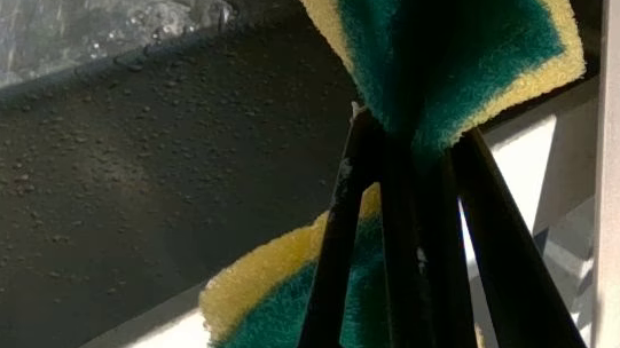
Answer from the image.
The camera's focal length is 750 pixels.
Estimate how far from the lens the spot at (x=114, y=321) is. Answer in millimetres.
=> Approx. 323 mm.
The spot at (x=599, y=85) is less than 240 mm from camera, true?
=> No.
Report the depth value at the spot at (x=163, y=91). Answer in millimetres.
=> Approx. 469 mm.
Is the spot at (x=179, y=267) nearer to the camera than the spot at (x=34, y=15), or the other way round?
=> The spot at (x=179, y=267).
